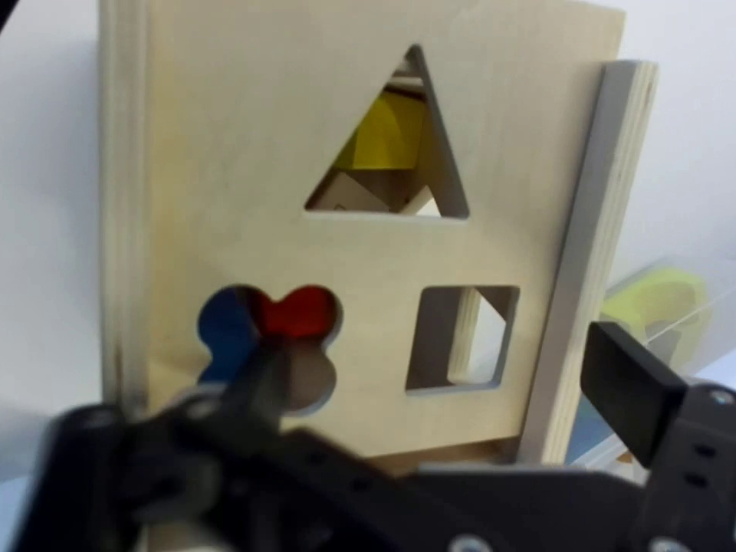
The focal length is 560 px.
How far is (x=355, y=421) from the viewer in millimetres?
157

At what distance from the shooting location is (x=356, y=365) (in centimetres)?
15.2

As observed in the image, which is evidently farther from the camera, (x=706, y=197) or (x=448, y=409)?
(x=706, y=197)

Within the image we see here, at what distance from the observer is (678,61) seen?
34.8 centimetres

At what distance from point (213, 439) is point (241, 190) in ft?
0.182

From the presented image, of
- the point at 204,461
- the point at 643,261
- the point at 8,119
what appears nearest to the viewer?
the point at 204,461

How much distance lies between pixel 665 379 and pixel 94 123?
219 millimetres

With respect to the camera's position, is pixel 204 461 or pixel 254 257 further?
pixel 254 257

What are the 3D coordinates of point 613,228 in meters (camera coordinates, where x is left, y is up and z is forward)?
(-0.068, 0.013, 0.163)

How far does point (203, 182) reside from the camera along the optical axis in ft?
0.405

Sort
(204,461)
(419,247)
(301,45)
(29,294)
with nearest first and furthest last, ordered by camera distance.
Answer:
(204,461) → (301,45) → (419,247) → (29,294)

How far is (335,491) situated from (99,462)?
1.63 inches

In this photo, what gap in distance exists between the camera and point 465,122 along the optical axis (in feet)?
0.474

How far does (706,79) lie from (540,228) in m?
0.276

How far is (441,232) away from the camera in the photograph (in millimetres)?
151

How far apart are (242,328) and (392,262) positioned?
4.3 cm

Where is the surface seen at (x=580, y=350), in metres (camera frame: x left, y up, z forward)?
(-0.063, -0.022, 0.172)

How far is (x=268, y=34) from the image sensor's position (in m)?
0.121

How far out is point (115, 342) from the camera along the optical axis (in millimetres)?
123

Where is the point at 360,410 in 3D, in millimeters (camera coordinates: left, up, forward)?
(2, -38, 157)

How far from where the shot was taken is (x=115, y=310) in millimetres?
121

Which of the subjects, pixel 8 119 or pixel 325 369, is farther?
pixel 8 119

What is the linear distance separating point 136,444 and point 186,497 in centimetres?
1.4
